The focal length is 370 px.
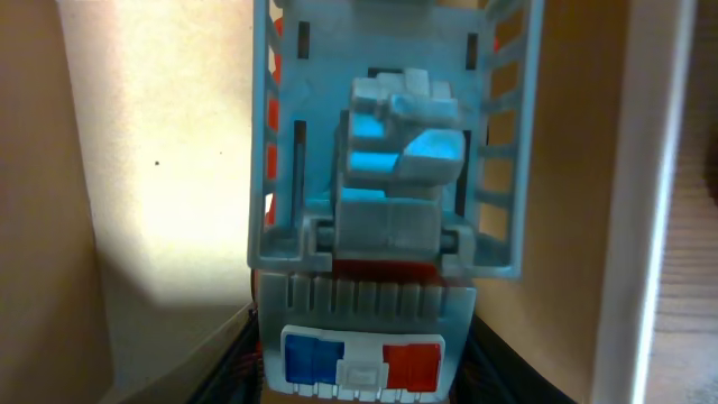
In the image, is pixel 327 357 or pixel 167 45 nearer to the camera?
pixel 327 357

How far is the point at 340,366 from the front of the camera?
0.076m

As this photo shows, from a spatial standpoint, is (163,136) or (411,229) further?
(163,136)

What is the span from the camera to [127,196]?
169 millimetres

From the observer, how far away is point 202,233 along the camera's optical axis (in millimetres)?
173

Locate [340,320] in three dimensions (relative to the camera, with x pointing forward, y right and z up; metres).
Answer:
(0.075, -0.003, -0.025)

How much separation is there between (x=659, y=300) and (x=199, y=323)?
0.238m

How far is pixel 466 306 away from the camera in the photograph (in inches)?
2.92

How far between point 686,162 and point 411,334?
0.618 ft

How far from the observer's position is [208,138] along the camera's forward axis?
166mm

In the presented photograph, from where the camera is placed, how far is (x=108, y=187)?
16.8 centimetres

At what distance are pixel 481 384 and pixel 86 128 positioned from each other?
18.6 centimetres

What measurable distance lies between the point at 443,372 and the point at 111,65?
17.8 cm

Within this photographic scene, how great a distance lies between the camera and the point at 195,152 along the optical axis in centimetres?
16.7

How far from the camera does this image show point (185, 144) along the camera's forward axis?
166 mm

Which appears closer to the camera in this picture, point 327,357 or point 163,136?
point 327,357

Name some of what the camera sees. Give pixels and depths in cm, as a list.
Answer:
- pale blue plastic toy truck (376, 213): 7.1 cm

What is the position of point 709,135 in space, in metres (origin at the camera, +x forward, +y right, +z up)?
(0.176, 0.172, 0.032)
